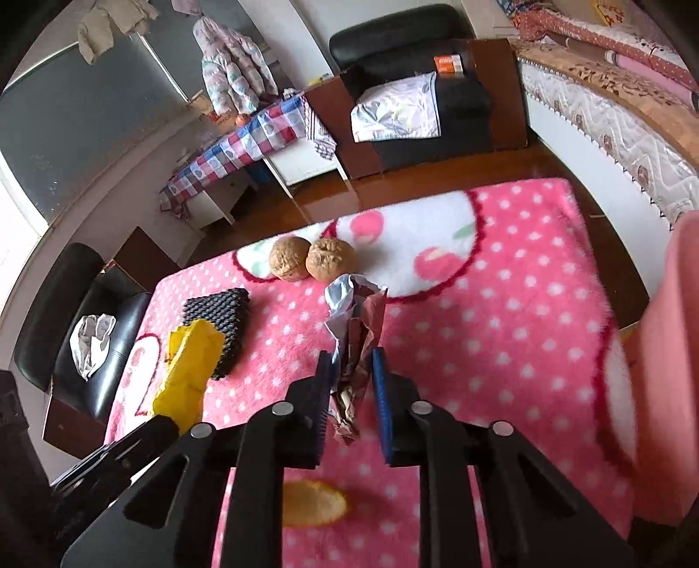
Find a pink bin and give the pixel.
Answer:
[668,372]

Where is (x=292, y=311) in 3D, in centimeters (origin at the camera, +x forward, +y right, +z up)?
(20.4, -4.5, -1.8)

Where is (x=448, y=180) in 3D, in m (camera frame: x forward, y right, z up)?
(1.009, 0.408, 0.448)

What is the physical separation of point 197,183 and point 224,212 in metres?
0.301

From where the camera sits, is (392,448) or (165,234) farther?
(165,234)

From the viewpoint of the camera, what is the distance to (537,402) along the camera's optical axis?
9.7cm

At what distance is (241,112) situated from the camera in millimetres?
1212

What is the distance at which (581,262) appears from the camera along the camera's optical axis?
0.383 ft

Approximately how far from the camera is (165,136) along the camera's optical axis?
4.785 ft

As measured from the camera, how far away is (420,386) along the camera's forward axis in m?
0.133

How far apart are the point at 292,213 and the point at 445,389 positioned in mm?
1415

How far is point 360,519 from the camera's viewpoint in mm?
99

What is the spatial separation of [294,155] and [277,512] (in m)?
1.468

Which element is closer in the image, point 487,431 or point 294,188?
point 487,431

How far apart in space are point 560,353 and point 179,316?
0.362 metres

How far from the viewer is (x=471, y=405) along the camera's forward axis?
11.5 centimetres

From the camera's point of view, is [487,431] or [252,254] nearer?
[487,431]

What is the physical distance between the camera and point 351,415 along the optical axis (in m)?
0.114
